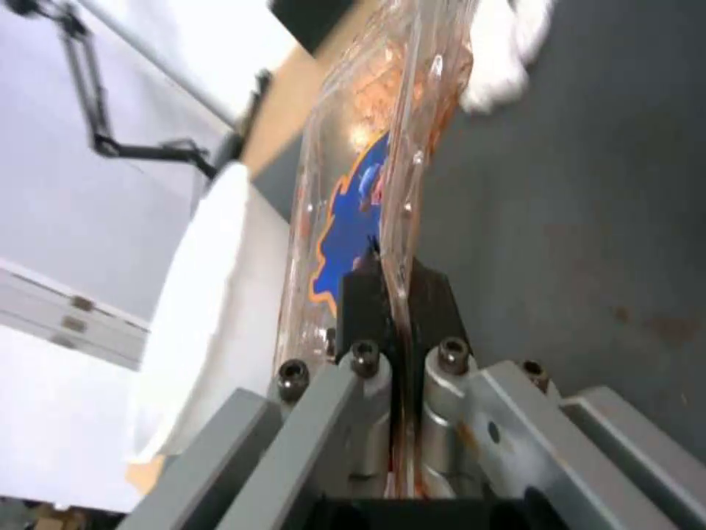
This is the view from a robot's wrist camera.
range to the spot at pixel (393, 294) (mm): 111
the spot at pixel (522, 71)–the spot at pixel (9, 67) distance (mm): 1122
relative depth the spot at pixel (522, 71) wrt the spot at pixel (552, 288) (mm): 45
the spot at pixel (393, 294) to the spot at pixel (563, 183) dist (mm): 143
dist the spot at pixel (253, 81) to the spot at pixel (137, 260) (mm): 536
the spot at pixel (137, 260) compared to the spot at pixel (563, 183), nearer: spot at pixel (563, 183)
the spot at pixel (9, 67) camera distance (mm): 830
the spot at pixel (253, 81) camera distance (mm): 860
